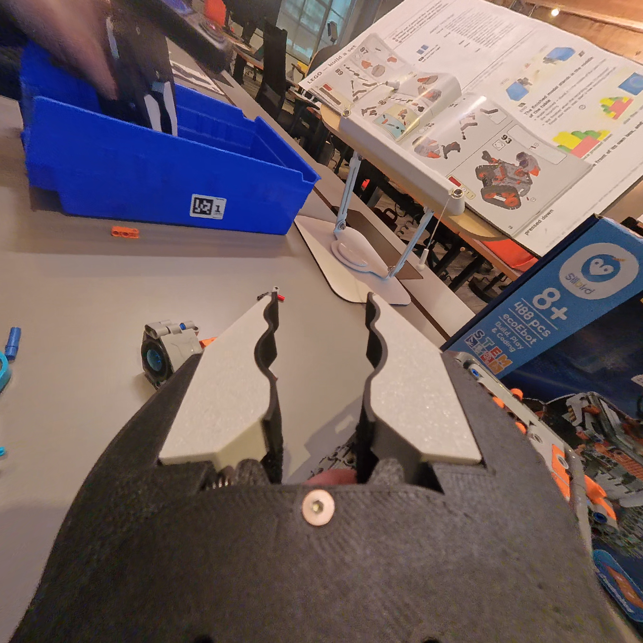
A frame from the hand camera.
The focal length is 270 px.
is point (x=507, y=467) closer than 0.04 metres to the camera No
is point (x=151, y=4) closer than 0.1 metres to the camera No
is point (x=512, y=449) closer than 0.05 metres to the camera No
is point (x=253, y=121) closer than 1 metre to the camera Yes
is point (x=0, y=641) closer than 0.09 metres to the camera No
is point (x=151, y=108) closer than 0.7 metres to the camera Yes
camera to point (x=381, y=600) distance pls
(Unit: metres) 0.04 metres
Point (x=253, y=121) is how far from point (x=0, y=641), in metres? 0.59 metres
